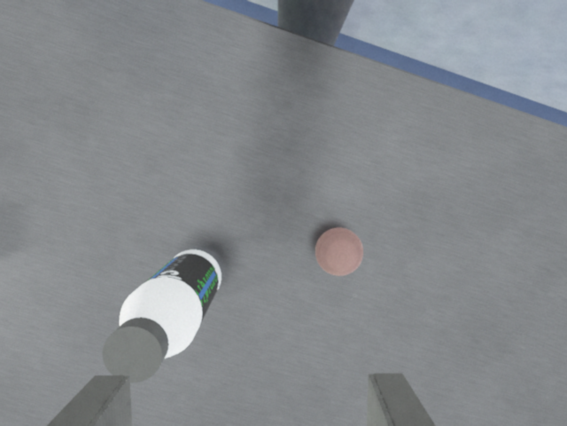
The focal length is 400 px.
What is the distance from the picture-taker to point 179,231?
1.137 feet

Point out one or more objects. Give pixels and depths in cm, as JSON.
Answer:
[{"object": "ball", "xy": [338, 251], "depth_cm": 31.0}, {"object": "bottle", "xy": [162, 315], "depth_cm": 22.5}]

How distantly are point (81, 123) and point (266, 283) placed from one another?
205 mm

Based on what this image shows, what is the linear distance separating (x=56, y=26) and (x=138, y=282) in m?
0.221

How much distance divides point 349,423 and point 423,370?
85 millimetres

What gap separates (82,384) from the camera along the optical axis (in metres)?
0.361

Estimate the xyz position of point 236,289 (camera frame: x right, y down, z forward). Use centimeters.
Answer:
(-4.2, 6.8, 35.3)

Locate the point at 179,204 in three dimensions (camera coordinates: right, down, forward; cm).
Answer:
(-8.9, -0.7, 34.4)

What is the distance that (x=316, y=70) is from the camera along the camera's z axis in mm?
333

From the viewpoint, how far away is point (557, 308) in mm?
358

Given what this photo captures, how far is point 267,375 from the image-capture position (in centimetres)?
36.2

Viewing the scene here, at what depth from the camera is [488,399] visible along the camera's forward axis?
36.8cm

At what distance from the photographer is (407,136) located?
0.339 metres

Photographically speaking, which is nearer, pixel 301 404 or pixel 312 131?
pixel 312 131

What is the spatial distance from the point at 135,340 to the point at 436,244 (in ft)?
0.854

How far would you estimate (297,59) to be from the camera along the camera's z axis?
1.087ft

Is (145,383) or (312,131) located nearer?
(312,131)
